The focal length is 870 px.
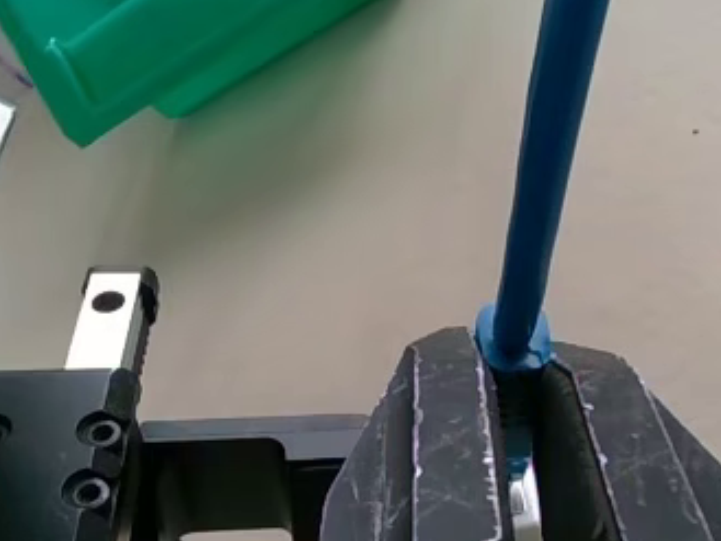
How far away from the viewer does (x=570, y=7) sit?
0.07 m

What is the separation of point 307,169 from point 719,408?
14.4 cm

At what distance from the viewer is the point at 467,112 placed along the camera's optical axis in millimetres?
222

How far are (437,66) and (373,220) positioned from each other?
49 millimetres

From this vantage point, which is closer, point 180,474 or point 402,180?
point 180,474

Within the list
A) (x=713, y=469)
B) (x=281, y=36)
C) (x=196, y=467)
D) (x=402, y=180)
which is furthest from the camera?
(x=281, y=36)

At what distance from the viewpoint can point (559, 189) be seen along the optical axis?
8.0cm

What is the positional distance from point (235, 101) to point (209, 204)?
0.134 ft

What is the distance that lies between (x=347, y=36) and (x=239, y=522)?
17.4cm

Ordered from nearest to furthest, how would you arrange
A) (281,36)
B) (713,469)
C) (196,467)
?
(713,469), (196,467), (281,36)

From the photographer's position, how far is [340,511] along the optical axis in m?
0.07

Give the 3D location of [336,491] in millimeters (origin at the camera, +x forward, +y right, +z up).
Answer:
(71, -2, -18)

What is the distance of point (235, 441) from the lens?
13.9cm

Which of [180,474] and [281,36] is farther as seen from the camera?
[281,36]

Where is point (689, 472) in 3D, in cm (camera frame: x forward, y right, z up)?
(7.0, 2.8, -1.7)

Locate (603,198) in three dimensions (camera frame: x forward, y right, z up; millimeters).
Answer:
(181, 51, 15)

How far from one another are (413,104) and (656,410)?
0.17 meters

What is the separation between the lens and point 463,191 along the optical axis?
0.682 ft

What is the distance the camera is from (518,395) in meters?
0.09

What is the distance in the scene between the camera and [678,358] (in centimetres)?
15.2

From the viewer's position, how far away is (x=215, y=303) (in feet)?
0.81

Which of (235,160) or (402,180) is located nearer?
(402,180)
